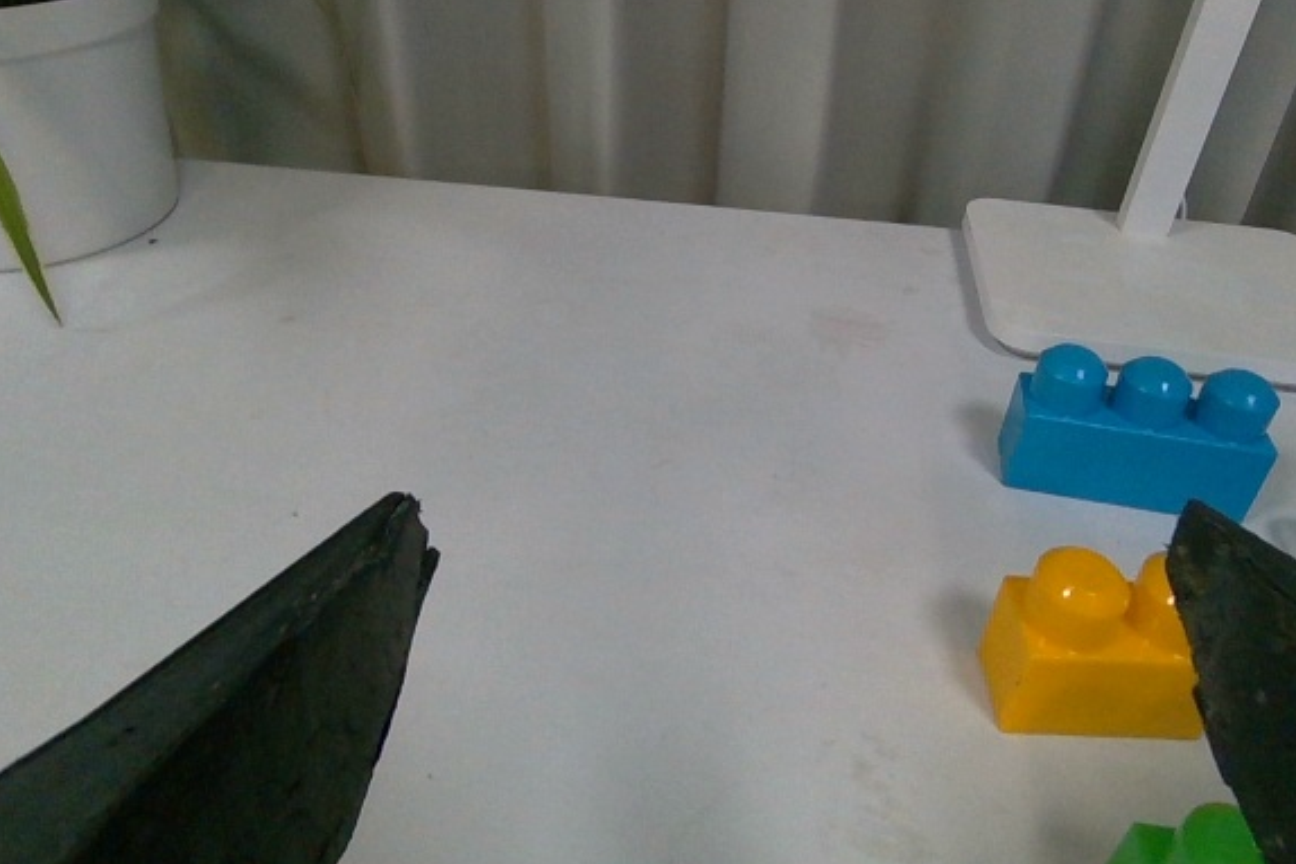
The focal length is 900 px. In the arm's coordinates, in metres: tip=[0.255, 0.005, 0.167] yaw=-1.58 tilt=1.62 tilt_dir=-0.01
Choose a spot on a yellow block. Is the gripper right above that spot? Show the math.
Yellow block: pixel (1080, 646)
Where the gripper would land: below the picture
Gap right in the picture: about 0.104 m
Gap up in the picture: about 0.115 m
Picture right, in the arm's axes = (cos(yaw), sin(yaw)) = (cos(-1.58), sin(-1.58)) = (-0.009, -1.000)
Picture up, in the arm's axes = (-sin(yaw), cos(yaw)) = (1.000, -0.009)
Move = gap right * picture right + gap up * picture up = 0.104 * (-0.009, -1.000) + 0.115 * (1.000, -0.009) = (0.114, -0.105) m
Goal = tip + move = (0.255, 0.005) + (0.114, -0.105) = (0.369, -0.100) m
Length of the move = sqrt(0.114^2 + (-0.105)^2) = 0.155 m
Lined up (within 0.02 m)? 0.155 >= 0.02, so no
